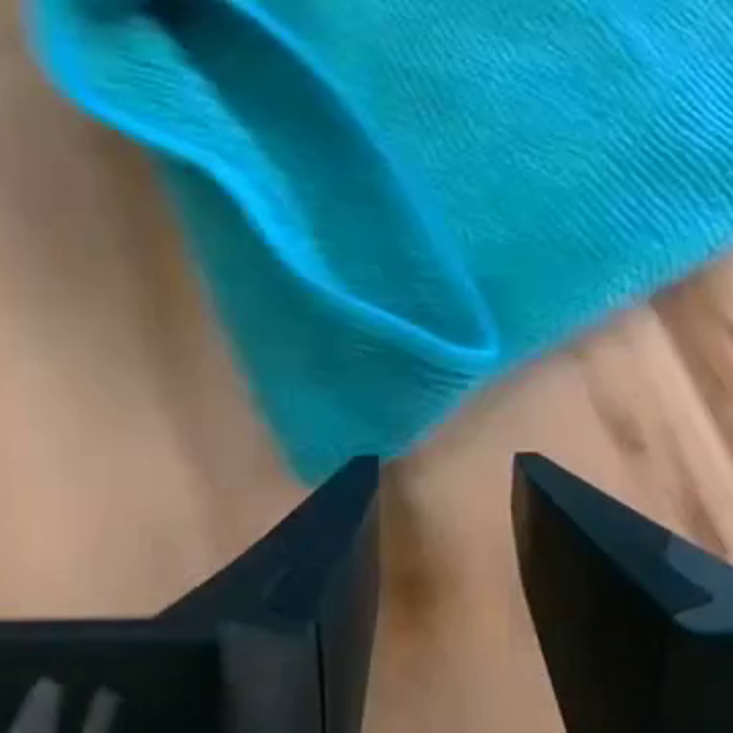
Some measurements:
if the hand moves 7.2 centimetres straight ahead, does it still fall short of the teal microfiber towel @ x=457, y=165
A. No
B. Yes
A.

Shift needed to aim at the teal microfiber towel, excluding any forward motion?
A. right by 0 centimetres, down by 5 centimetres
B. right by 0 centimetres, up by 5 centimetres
B.

